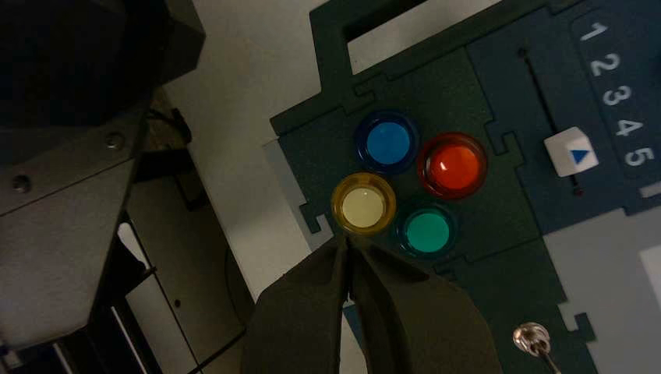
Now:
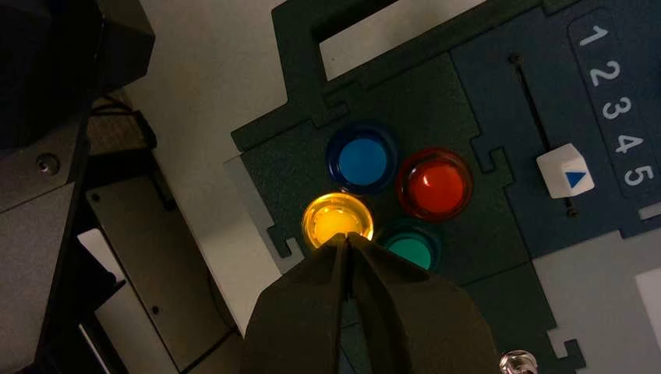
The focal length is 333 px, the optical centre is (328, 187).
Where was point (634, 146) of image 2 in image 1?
[634, 130]
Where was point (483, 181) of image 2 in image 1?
[496, 162]
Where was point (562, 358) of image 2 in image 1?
[572, 331]
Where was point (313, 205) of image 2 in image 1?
[342, 184]
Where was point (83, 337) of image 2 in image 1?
[116, 320]
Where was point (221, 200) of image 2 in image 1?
[249, 192]
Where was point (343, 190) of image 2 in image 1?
[369, 170]
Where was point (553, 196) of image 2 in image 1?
[559, 174]
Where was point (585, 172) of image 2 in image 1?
[589, 150]
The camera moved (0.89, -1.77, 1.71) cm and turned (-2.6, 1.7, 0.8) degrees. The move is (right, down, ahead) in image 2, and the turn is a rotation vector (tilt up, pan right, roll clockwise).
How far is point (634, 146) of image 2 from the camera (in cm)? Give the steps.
Same point in image 1: (634, 130)
Lens distortion: small
Corrected for the turn = (634, 130) rotated by (2.6, -1.7, -0.8) degrees = (618, 112)
Shift in y = 112 - 146 = -34 px
Pixels from centre = 112 - 187 = -75 px
Depth = (focal length * move down - pixels from centre * move ahead) / shift = (333 * (-1.77) - (-75) * 1.71) / (-34) = (-589.41 - (-128.25)) / (-34) = -461.16 / (-34) = 13.6 cm
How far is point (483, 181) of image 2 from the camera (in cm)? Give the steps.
Same point in image 1: (496, 162)
Lens distortion: small
Corrected for the turn = (496, 162) rotated by (2.6, -1.7, -0.8) degrees = (484, 145)
Shift in y = 145 - 181 = -36 px
Pixels from centre = 145 - 187 = -42 px
Depth = (focal length * move down - pixels from centre * move ahead) / shift = (333 * (-1.77) - (-42) * 1.71) / (-36) = (-589.41 - (-71.82)) / (-36) = -517.59 / (-36) = 14.4 cm
